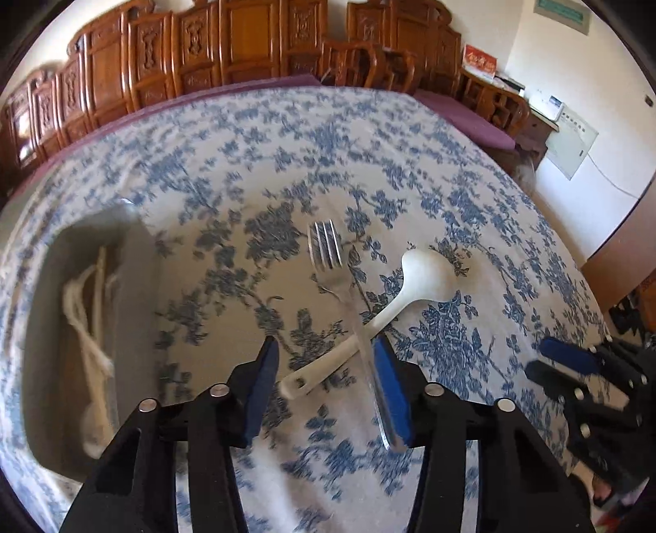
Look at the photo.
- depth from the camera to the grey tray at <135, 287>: 136 mm
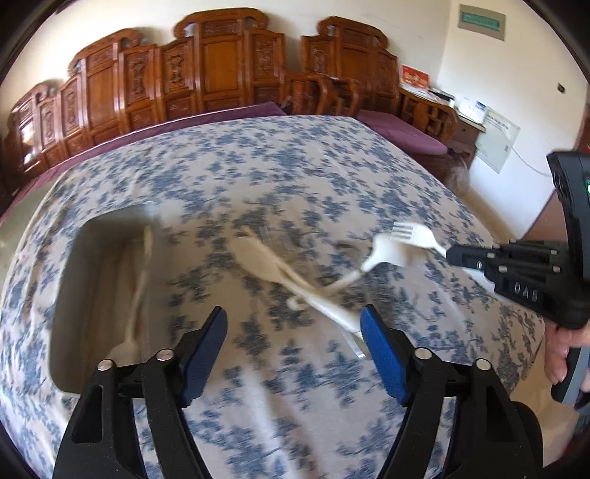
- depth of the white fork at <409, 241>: 213 mm
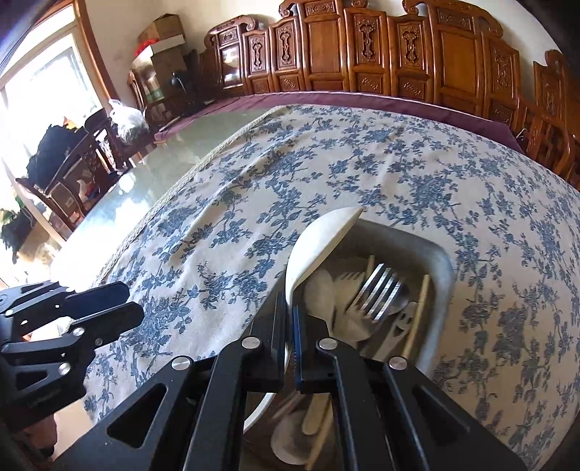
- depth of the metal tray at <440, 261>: 146 mm
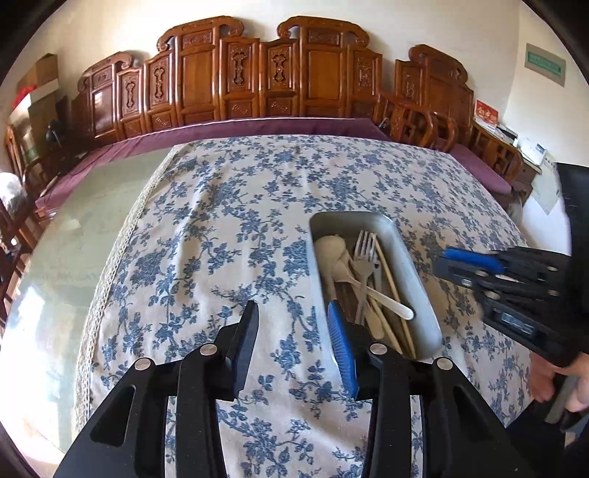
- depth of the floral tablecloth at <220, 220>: 363 mm
